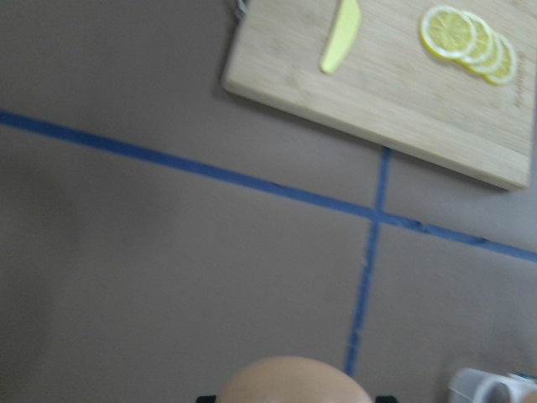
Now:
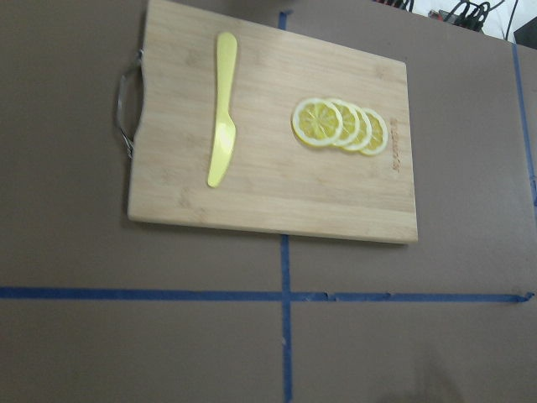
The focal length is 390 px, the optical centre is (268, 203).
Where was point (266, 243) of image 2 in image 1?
[366, 153]
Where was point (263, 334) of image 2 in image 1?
[346, 249]
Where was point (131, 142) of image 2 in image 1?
[243, 4]
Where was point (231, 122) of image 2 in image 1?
[356, 10]
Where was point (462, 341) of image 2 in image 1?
out of view
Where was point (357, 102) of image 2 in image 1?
[490, 25]
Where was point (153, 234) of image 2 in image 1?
[251, 111]
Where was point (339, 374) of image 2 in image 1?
[417, 311]
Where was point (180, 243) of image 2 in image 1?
[277, 129]
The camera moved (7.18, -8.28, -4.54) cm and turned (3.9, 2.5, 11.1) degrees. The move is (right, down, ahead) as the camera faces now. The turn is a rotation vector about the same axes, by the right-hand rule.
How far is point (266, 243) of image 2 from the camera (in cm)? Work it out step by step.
Same point in image 1: (366, 153)
Lens distortion: small
Corrected for the turn = (366, 153) rotated by (-3.9, -2.5, -11.1) degrees = (339, 164)
Disparity in y = 164 - 243 = -79 px
Pixels from centre = 164 - 203 = -39 px
Depth = (focal length * move down - pixels from centre * move ahead) / disparity = (390 * (-8.28) - (-39) * (-4.54)) / (-79) = (-3229.2 - 177.06) / (-79) = -3406.26 / (-79) = 43.1 cm
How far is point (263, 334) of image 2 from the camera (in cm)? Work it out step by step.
Same point in image 1: (346, 249)
Lens distortion: small
Corrected for the turn = (346, 249) rotated by (-3.9, -2.5, -11.1) degrees = (339, 261)
Disparity in x = 339 - 263 = 76 px
Pixels from centre = 339 - 268 = 71 px
Depth = (focal length * move right - pixels from centre * move ahead) / disparity = (390 * 7.18 - 71 * (-4.54)) / 76 = (2800.2 - (-322.34)) / 76 = 3122.54 / 76 = 41.1 cm
